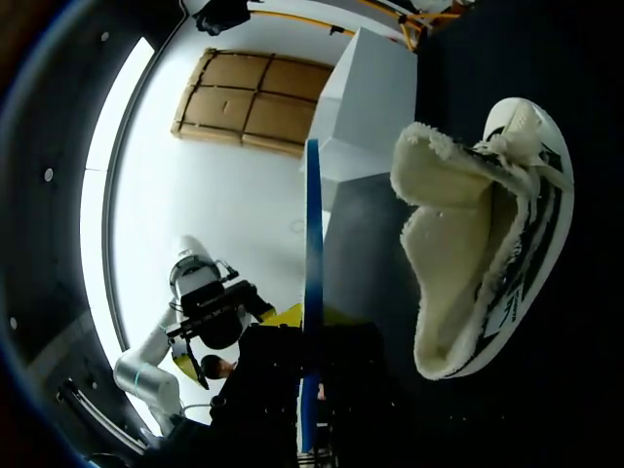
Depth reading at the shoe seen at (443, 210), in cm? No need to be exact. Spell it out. Thirteen centimetres.
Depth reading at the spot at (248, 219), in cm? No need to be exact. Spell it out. One hundred forty-seven centimetres.
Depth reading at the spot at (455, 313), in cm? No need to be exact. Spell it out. Fourteen centimetres.
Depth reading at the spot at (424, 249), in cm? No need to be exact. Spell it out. Fourteen centimetres.
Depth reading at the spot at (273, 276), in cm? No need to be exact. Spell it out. One hundred fifty-nine centimetres.
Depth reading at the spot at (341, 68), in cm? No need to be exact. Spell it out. Forty-two centimetres.
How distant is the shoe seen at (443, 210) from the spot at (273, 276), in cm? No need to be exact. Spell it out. One hundred fifty-six centimetres.
